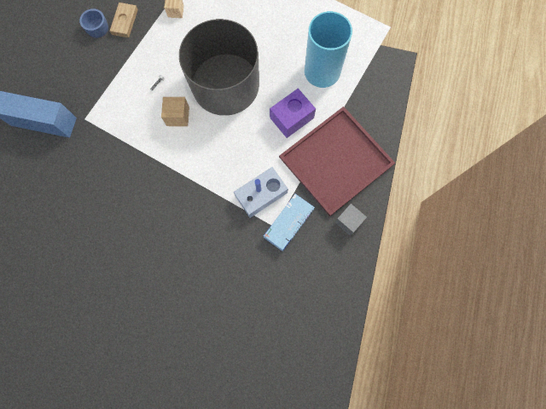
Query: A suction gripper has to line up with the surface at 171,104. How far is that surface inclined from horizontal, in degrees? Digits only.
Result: 0
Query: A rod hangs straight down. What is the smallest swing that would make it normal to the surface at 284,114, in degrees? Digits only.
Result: 1
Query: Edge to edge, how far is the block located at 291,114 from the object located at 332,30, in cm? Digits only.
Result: 3.8
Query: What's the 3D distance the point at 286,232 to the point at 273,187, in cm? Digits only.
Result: 8.5
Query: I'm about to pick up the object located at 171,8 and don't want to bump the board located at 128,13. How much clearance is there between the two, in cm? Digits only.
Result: 6.0
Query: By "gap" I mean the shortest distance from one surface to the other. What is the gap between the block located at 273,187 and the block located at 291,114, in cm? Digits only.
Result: 6.6
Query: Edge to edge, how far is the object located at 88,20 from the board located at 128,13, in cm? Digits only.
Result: 0.8
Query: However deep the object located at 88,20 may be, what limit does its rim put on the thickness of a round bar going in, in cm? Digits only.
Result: 3.8
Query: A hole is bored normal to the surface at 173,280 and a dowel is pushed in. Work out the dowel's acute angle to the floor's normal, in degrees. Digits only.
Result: 0
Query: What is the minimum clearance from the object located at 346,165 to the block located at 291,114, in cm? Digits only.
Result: 1.8
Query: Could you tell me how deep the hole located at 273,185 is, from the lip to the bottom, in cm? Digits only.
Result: 2.4
